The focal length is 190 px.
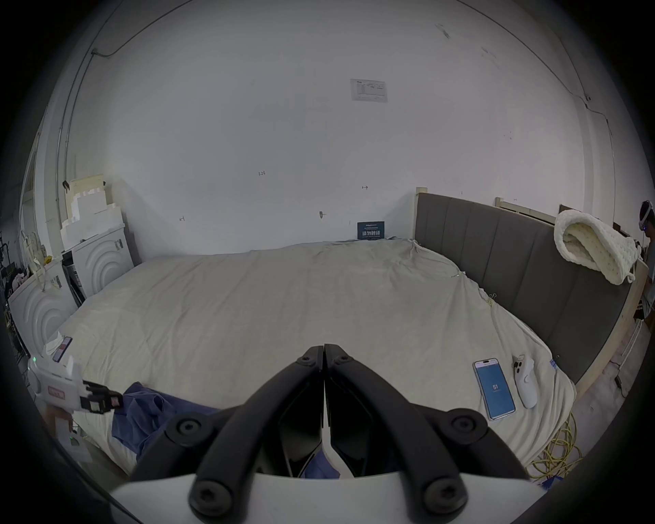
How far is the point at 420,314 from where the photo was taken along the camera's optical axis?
1.639 feet

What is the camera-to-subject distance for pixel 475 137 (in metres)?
0.95

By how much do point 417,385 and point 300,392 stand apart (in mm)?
369

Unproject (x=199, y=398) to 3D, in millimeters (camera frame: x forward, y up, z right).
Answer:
(286, -289, -274)

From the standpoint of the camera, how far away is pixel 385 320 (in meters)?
0.50

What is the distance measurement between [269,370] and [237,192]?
1.05 meters

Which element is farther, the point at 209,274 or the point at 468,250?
the point at 209,274

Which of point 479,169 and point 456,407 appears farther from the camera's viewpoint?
point 479,169

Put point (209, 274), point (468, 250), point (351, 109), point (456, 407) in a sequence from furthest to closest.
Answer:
point (351, 109), point (209, 274), point (468, 250), point (456, 407)

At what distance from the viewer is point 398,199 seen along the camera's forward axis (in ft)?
3.73

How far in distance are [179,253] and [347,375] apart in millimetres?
1590

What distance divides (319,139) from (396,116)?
1.680ft

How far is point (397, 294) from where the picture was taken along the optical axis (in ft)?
1.98

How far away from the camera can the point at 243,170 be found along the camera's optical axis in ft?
3.33

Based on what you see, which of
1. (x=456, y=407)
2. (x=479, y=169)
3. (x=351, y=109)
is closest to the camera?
(x=456, y=407)

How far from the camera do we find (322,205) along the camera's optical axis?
1133mm

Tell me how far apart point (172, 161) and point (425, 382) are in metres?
1.69

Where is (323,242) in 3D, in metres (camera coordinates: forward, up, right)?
(1.178, 0.125, -0.029)

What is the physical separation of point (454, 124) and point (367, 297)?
52.61 inches

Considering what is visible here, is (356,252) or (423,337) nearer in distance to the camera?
(423,337)

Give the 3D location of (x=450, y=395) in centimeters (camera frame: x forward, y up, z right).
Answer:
(27.4, -26.3, 24.2)

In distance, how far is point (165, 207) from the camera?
104.6 cm

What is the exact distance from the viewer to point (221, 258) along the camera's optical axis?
105.5 centimetres
